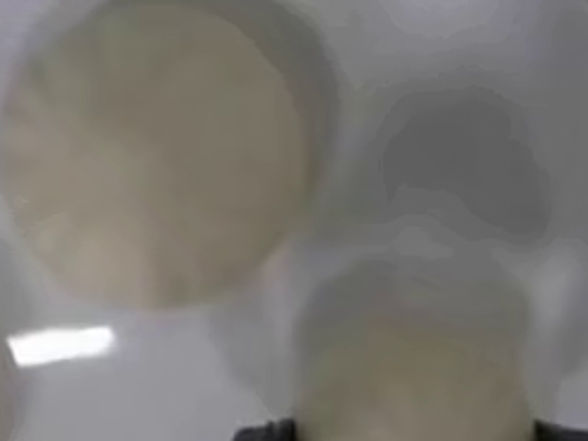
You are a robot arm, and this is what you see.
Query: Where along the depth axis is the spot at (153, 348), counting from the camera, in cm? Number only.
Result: 23.7
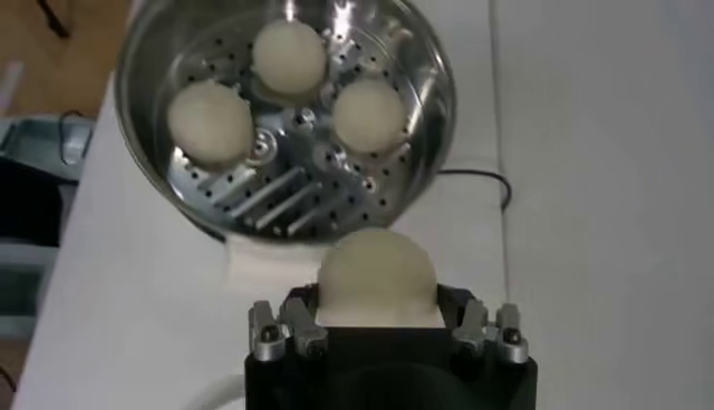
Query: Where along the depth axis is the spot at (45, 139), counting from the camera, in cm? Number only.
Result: 102.6
